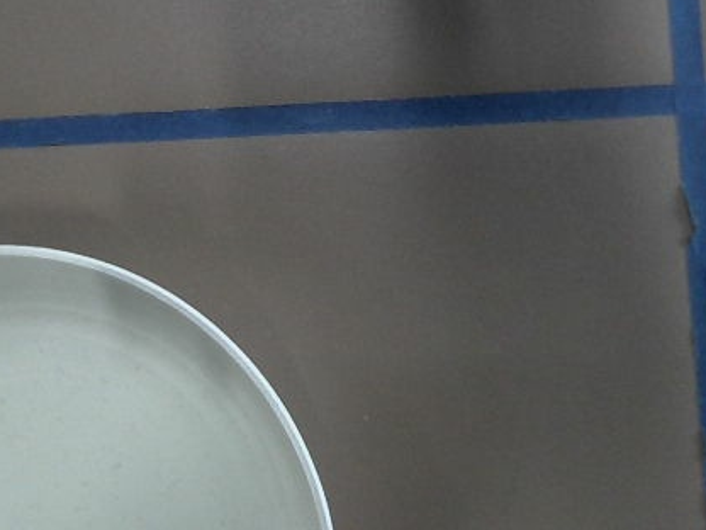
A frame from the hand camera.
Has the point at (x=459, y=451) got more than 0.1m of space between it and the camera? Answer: yes
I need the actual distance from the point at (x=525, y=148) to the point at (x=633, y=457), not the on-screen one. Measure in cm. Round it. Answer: 10cm
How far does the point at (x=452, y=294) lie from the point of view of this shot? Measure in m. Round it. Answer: 0.26m
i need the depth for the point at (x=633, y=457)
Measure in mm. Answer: 255mm
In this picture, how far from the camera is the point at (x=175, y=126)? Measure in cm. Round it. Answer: 26cm
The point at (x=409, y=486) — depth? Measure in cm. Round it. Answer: 26cm
